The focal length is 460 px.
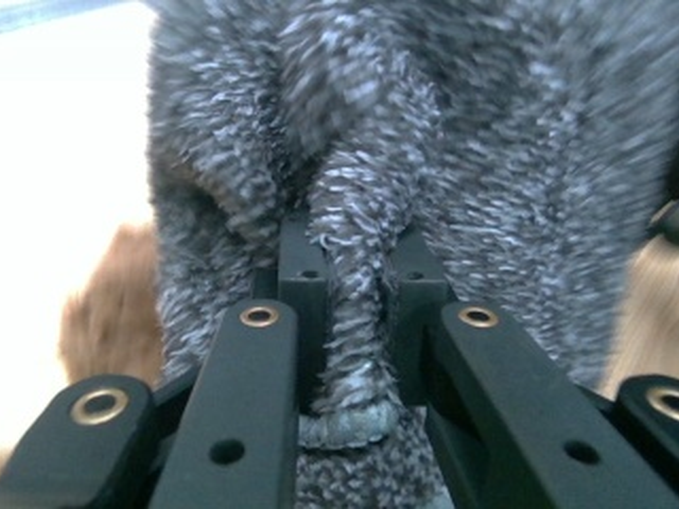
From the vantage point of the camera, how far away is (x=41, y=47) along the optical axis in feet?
1.15

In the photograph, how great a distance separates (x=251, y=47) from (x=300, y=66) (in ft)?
0.04

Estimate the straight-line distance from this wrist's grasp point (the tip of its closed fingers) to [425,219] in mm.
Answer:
26

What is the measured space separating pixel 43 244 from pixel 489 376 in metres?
0.27

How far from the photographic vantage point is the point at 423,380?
0.293 ft

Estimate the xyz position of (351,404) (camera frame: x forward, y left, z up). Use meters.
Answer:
(0.086, -0.002, -0.028)

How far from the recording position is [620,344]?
28.1 cm

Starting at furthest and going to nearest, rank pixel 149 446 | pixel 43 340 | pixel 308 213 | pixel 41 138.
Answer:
pixel 41 138 → pixel 43 340 → pixel 308 213 → pixel 149 446

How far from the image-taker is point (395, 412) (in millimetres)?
89

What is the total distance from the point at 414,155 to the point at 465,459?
0.216 ft

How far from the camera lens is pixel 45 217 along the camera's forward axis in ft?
0.86

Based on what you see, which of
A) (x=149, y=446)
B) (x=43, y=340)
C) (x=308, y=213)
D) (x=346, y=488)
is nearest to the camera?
(x=149, y=446)

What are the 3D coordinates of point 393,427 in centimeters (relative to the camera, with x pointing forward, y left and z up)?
(8.9, -1.0, -3.3)

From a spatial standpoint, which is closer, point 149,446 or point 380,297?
point 149,446

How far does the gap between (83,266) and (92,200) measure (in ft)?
0.16

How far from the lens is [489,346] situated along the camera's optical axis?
71mm

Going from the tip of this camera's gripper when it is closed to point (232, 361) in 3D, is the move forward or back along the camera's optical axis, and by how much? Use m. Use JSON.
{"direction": "back", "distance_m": 0.043}

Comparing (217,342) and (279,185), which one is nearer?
(217,342)

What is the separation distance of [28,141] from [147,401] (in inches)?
12.21

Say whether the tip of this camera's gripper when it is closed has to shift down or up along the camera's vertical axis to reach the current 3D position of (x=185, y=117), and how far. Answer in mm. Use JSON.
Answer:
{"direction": "up", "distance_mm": 28}

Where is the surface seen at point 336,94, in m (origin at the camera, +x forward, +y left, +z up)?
(0.104, 0.001, 0.036)

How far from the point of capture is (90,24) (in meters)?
0.38

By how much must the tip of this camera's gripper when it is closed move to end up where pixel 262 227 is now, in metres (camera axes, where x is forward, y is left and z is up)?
(0.004, 0.018, 0.002)

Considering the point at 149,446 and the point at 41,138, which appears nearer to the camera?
the point at 149,446

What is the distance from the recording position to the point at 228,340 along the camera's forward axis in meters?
0.07

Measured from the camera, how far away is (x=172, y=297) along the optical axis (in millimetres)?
114
